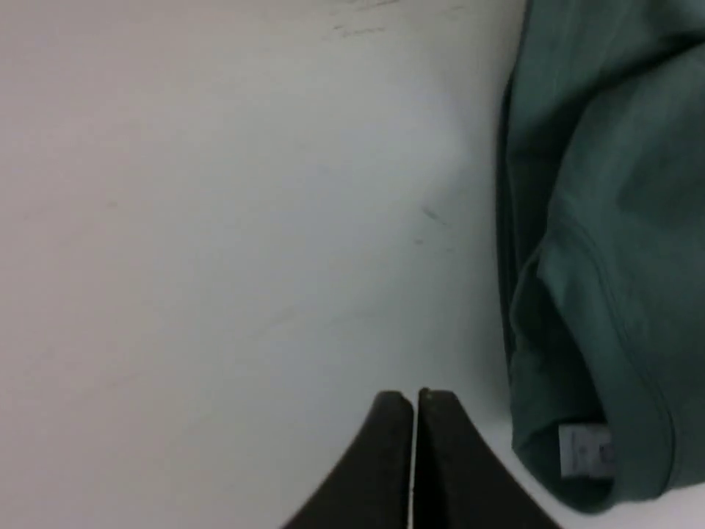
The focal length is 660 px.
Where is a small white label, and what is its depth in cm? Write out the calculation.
Location: (586, 450)
Opposite edges: (585, 424), (588, 478)
Size in pixels = √((588 − 585)² + (478 − 424)²) = 54 px
Real size ≈ 2.1 cm
Depth = focal length × real size / size in pixels = 660 × 2.1 / 54 = 25.7 cm
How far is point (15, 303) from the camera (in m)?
0.259
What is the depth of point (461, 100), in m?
0.284
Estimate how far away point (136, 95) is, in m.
0.264
